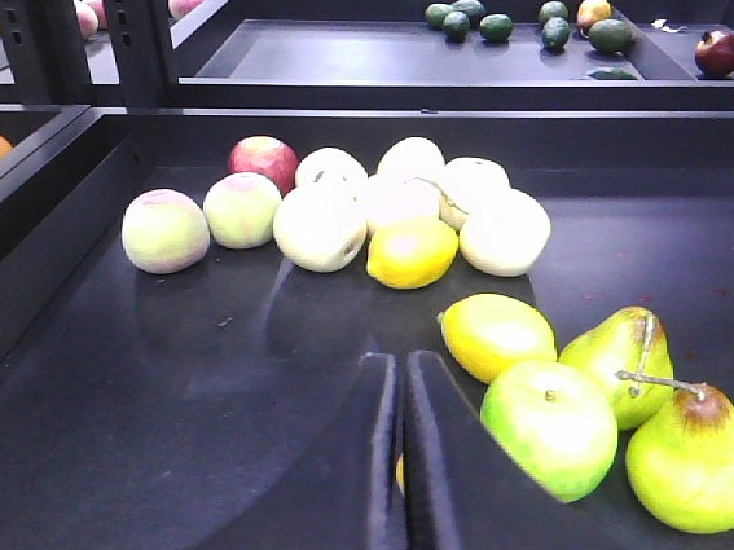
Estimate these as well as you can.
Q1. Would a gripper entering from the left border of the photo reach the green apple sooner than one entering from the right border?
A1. no

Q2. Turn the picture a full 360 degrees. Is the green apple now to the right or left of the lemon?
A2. right

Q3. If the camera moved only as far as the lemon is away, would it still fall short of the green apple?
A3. no

